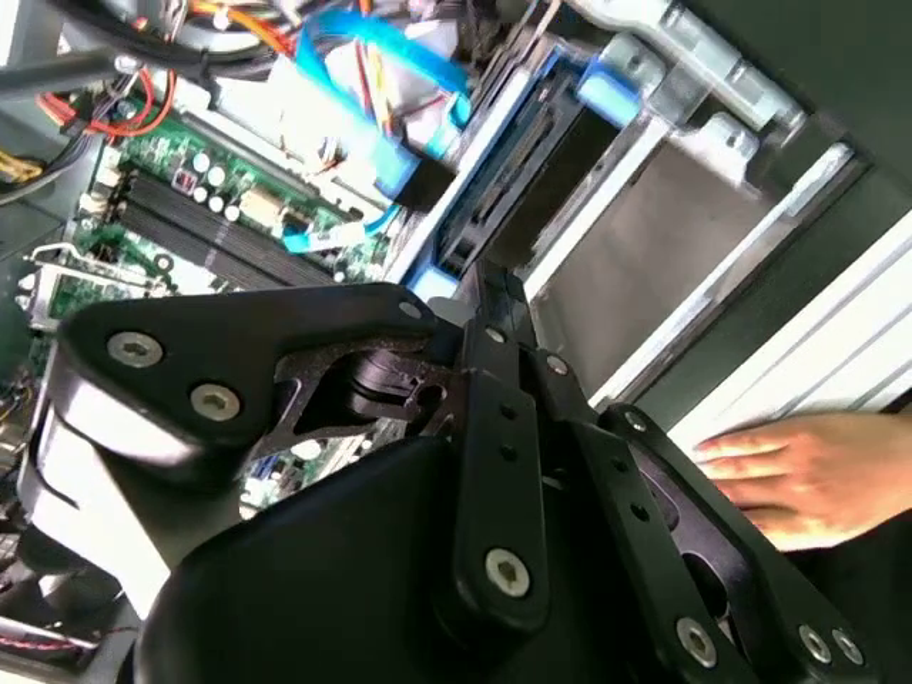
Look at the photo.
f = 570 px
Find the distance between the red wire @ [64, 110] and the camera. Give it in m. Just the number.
0.249
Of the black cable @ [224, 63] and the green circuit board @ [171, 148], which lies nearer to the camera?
black cable
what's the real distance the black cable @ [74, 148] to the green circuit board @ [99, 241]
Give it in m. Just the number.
0.056
